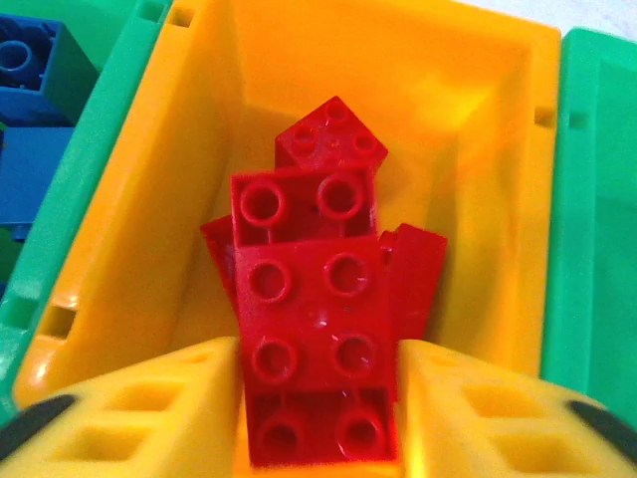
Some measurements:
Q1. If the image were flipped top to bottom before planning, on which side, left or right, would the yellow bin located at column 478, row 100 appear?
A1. Right

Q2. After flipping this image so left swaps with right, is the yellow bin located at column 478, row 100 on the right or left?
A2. Left

